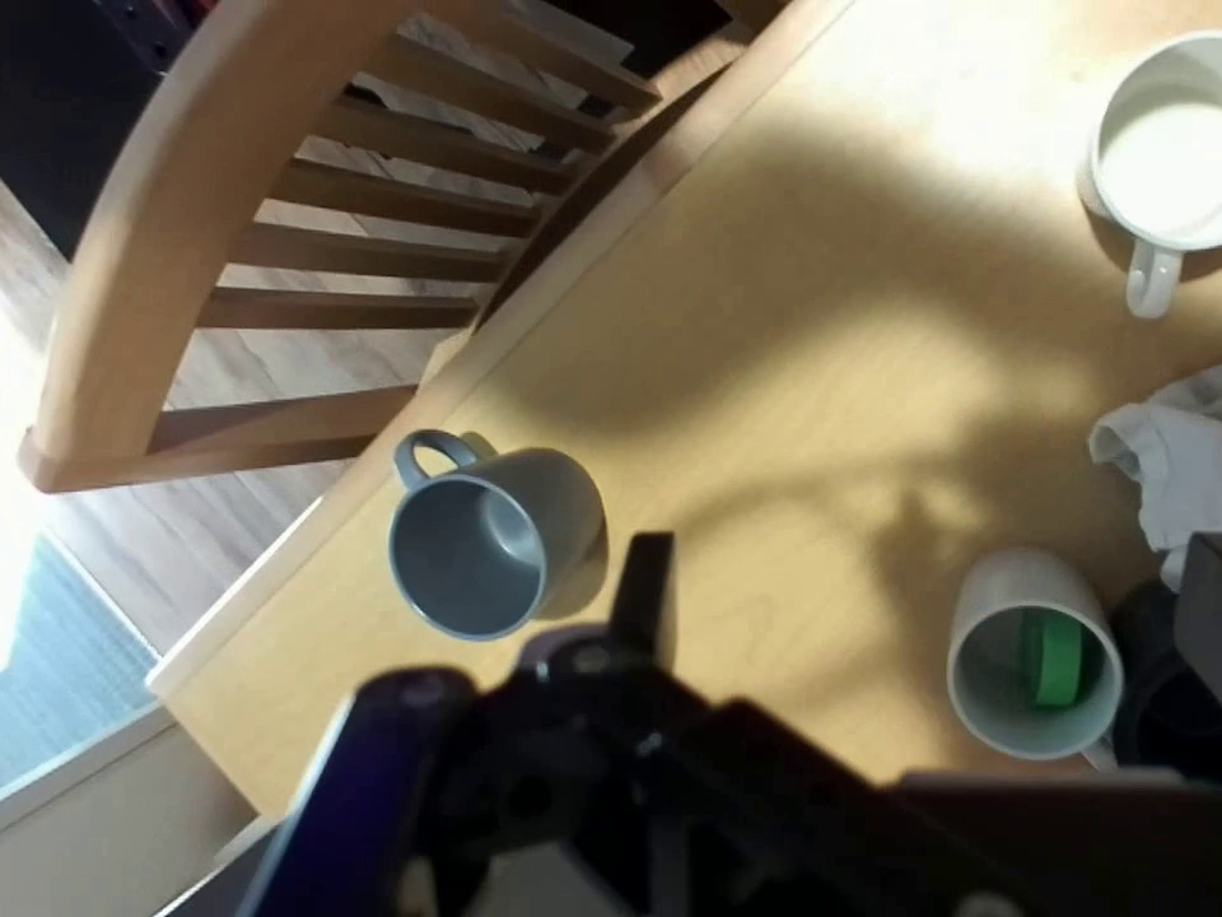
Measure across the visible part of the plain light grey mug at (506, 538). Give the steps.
True span ≈ 11.5 cm
Opposite edges: (389, 530), (600, 545)
Span in the image = √((600 - 389)² + (545 - 530)²) = 212 px
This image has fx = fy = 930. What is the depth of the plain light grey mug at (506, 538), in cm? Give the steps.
Distance from the camera = focal length × true span / span in the image = 930 × 11.5 / 212 = 50.4 cm
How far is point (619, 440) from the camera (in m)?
0.530
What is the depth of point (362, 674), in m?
0.613
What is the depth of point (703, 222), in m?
0.491
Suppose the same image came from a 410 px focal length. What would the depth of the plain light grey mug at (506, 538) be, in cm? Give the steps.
Distance from the camera = focal length × true span / span in the image = 410 × 11.5 / 212 = 22.2 cm
